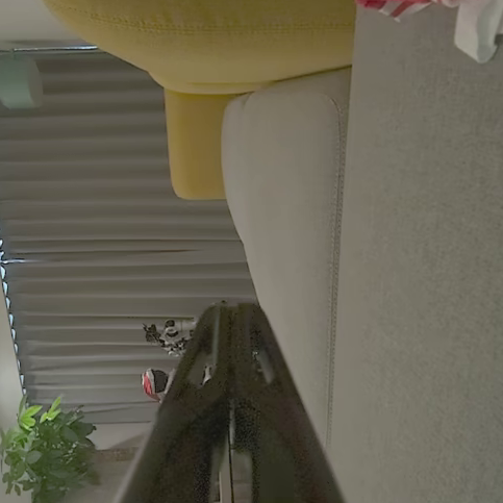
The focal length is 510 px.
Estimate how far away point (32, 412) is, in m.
3.756
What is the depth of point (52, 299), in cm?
408.3
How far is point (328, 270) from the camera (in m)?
0.651
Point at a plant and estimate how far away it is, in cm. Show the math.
Pixel: (48, 448)
Opposite edges: (6, 486), (84, 421)
Apparent span = sqrt((84 - 6)**2 + (486 - 421)**2) = 102 px
Real span ~ 67.8 cm
Distance = focal length * real span / apparent span = 510 * 67.8 / 102 = 339.0 cm
